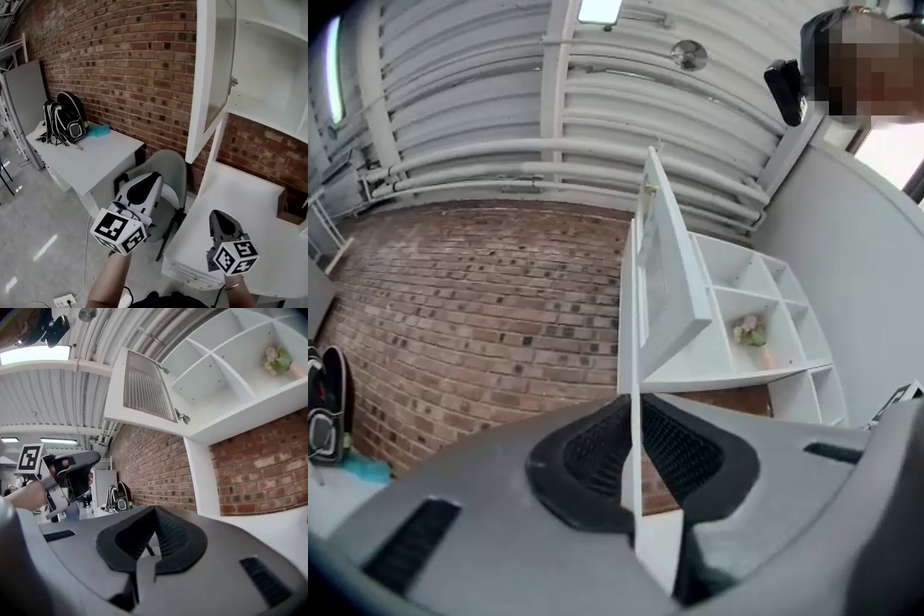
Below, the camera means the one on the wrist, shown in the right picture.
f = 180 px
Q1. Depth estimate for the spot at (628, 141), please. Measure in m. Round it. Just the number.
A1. 1.15

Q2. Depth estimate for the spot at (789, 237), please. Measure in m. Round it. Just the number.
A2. 1.04

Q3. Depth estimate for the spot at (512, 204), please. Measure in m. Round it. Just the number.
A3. 1.21

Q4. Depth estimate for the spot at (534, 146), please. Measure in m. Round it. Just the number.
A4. 0.90

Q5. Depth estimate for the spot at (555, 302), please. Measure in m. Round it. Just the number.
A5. 0.84

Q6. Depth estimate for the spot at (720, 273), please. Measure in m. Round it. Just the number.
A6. 0.95

